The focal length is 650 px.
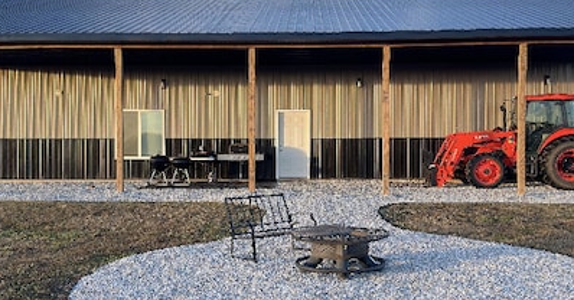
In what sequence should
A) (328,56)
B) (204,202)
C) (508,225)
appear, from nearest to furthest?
(508,225) → (204,202) → (328,56)

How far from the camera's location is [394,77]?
52.4 ft

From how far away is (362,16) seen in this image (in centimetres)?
1454

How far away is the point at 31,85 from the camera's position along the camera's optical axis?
1623 centimetres

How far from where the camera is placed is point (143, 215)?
10470 millimetres

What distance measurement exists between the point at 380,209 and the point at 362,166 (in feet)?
17.3

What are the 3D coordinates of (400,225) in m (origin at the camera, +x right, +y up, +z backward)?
(1.69, -1.13, -9.77)

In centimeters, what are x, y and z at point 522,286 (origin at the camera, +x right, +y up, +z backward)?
(221, -128, -613)

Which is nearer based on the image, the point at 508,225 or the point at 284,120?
the point at 508,225

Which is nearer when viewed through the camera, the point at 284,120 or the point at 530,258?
the point at 530,258

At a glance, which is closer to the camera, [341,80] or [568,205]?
[568,205]

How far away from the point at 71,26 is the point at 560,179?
1027 cm

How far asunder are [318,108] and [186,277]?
999cm

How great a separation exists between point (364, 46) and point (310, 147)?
4.28m

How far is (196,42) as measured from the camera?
12.5m

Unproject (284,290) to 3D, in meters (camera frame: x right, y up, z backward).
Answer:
(-0.02, -1.29, -5.96)

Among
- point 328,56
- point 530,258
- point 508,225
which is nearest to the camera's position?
point 530,258

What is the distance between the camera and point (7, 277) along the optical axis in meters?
6.69

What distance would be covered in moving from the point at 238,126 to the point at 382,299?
35.5ft

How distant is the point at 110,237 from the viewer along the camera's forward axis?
8982 millimetres

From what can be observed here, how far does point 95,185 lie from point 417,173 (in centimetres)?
763

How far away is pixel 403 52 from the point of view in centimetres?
1417

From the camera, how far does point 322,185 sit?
14.6 m
